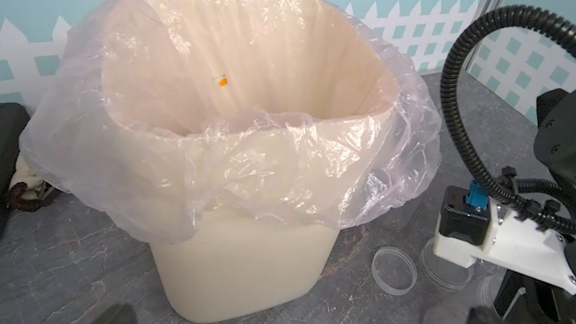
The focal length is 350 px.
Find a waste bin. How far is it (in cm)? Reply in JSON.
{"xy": [254, 157], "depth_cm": 18.5}
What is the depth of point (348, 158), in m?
0.205
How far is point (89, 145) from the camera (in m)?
0.195
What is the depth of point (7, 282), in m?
0.368
